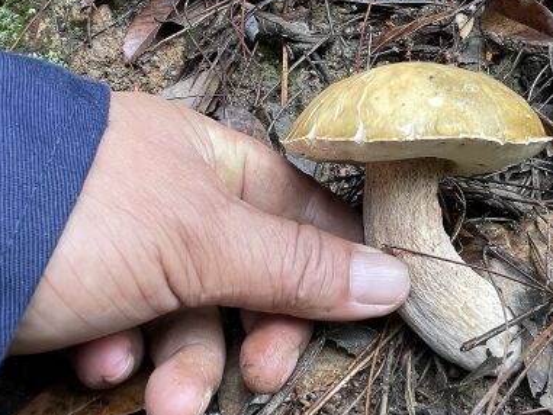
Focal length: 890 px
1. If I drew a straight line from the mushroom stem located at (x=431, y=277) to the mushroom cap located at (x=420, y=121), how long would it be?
That's roughly 6.3 cm.
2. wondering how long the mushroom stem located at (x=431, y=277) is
I'd guess 7.2 cm.
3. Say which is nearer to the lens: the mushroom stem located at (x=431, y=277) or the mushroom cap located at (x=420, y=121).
I'd say the mushroom cap.
